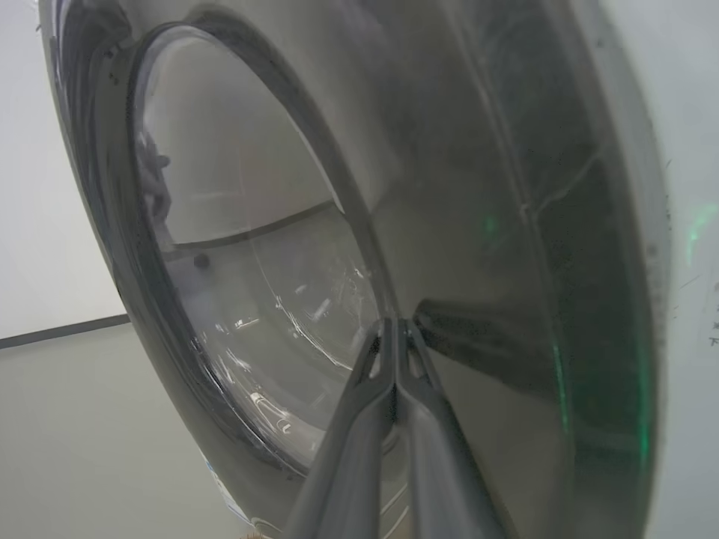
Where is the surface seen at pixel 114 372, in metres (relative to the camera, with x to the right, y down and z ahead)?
(-0.676, 0.286, 1.042)

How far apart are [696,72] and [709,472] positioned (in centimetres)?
13.4

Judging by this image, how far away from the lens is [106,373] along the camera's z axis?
1.04 metres

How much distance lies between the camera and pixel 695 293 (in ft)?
0.34

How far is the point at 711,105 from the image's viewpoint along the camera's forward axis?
88mm

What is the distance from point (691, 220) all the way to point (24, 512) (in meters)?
0.99

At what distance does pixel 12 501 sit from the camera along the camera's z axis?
681 mm

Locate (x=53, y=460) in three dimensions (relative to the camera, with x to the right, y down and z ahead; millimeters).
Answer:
(-619, 387, 750)

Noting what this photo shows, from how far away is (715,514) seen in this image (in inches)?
4.80

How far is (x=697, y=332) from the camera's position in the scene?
10.7cm

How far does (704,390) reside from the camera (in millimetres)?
111

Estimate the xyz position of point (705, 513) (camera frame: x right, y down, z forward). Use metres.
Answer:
(0.130, 0.092, 0.124)

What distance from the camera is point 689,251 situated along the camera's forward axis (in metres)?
0.10

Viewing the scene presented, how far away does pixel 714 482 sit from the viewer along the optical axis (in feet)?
0.39

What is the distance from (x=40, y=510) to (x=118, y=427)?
18.9cm
